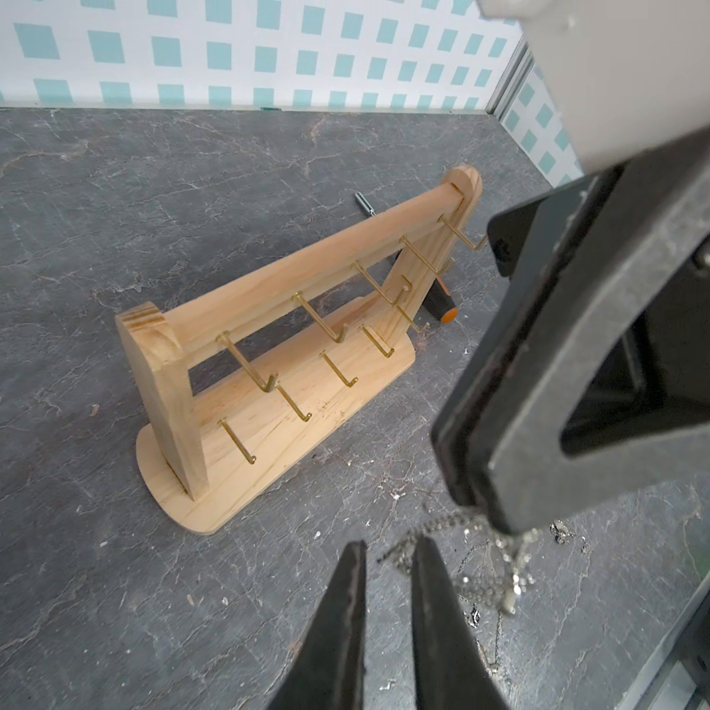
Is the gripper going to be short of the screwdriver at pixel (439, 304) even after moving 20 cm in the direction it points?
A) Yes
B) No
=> A
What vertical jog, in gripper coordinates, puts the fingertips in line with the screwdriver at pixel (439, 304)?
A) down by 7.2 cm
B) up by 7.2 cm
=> A
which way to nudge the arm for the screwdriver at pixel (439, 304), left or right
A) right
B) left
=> A
